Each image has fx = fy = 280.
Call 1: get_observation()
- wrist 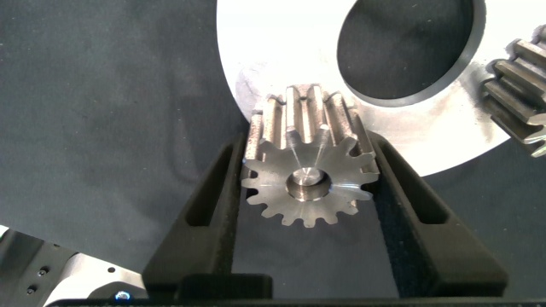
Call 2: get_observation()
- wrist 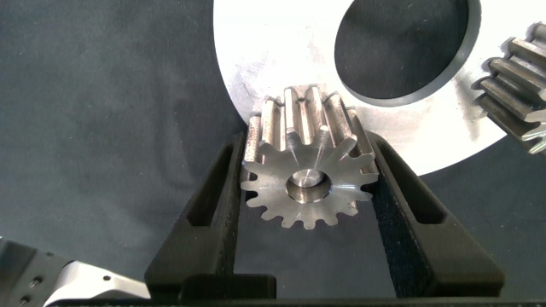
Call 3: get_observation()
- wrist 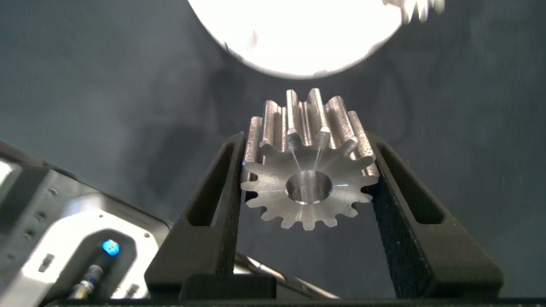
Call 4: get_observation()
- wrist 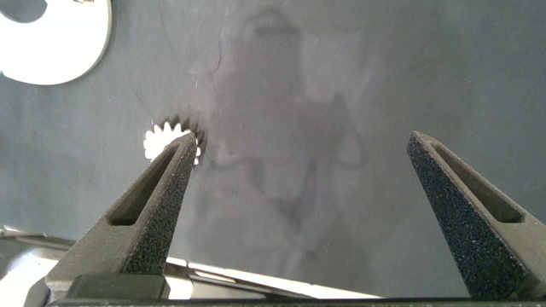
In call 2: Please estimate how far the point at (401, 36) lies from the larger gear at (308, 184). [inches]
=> 2.6 in
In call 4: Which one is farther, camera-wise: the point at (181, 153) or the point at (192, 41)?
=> The point at (192, 41)
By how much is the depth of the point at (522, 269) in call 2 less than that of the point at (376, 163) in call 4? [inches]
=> 3.7 in
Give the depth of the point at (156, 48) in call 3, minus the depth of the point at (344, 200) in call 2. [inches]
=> 3.1 in
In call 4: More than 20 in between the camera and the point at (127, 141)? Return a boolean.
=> False
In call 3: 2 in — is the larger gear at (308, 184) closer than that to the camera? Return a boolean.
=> False
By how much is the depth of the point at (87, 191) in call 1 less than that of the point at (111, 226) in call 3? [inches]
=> 7.0 in
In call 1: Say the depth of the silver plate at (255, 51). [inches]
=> 4.1 in
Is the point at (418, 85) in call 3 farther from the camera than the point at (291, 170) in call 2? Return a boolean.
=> True
